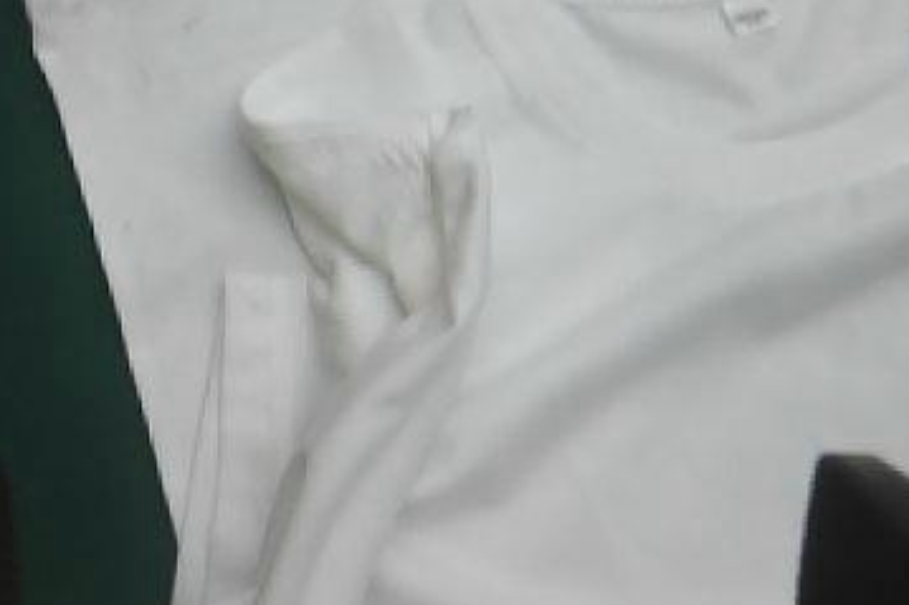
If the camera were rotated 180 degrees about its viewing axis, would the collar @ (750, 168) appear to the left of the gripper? yes
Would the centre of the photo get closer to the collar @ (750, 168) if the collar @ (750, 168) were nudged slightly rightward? no
